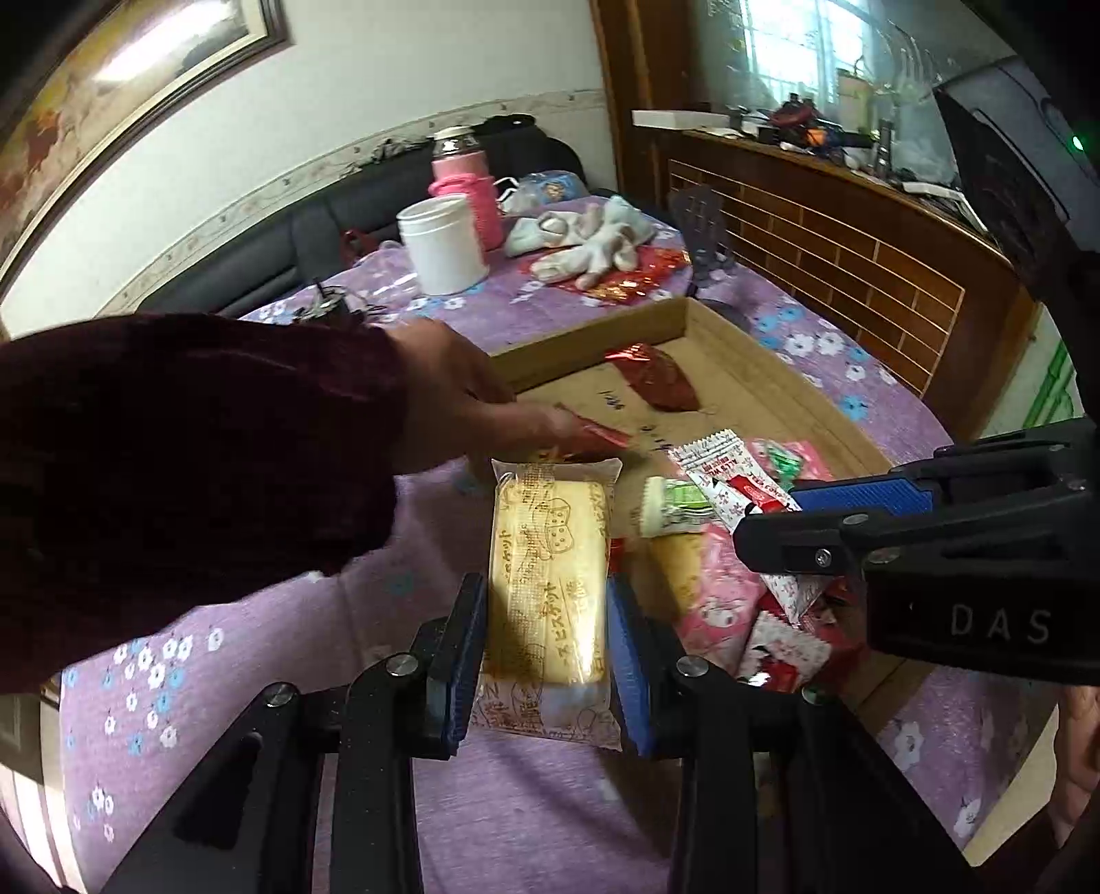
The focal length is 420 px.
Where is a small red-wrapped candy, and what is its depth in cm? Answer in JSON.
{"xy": [647, 367], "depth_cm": 26.2}
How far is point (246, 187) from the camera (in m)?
1.034
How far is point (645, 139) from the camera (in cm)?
110.0
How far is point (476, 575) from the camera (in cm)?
11.4
